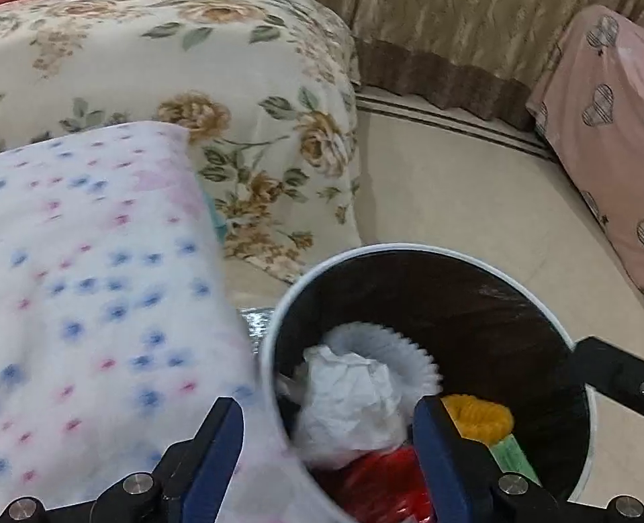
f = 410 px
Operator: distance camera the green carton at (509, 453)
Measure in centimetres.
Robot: Looks like 19.2 cm.
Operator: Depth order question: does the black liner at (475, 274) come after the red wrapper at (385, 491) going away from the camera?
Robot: yes
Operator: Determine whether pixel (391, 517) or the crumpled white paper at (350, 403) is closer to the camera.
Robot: Pixel (391, 517) is closest.
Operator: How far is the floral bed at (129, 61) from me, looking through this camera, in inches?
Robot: Maybe 27.0 in.
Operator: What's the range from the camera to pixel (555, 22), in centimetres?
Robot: Close to 150.6 cm.
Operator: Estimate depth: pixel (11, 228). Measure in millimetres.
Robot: Close to 205 mm.
